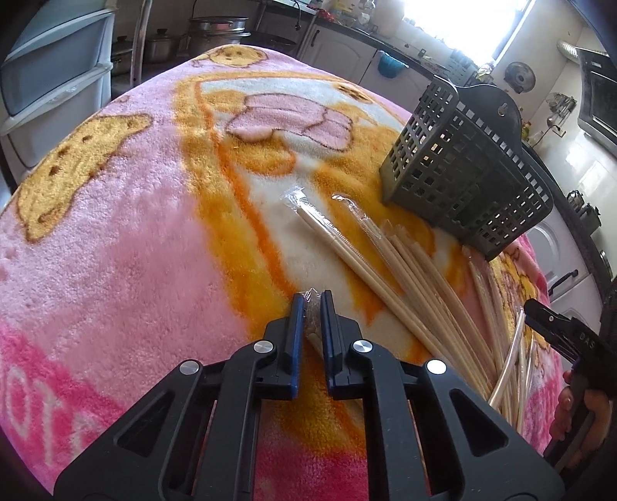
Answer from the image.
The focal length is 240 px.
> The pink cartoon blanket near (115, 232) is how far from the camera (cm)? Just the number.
10.3
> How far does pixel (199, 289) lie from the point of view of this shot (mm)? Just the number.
107
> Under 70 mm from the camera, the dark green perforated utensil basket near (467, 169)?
Nope
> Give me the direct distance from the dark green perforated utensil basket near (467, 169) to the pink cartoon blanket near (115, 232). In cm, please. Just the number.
25.6
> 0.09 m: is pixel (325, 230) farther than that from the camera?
Yep
